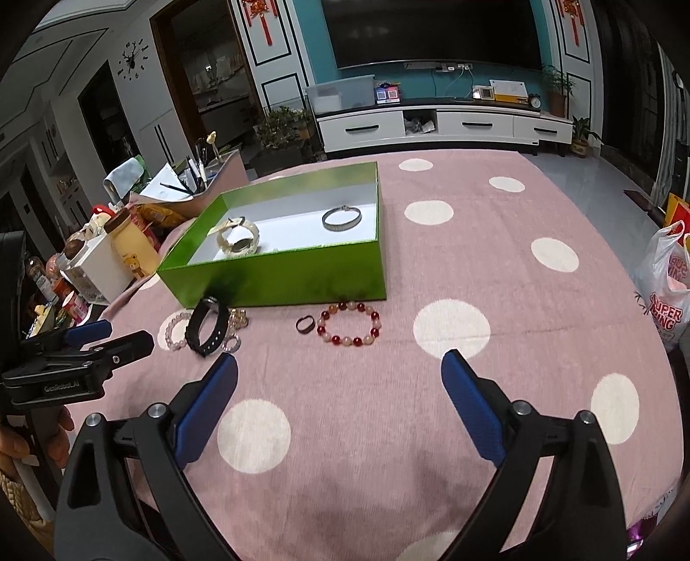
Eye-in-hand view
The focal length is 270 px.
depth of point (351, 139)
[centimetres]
171.8 cm.
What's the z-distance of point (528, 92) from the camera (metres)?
1.327 m.
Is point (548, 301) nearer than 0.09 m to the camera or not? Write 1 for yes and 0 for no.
0
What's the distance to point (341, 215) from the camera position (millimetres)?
403 mm.
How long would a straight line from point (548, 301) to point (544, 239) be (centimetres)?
11.4 cm.
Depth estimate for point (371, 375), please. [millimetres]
213 mm.
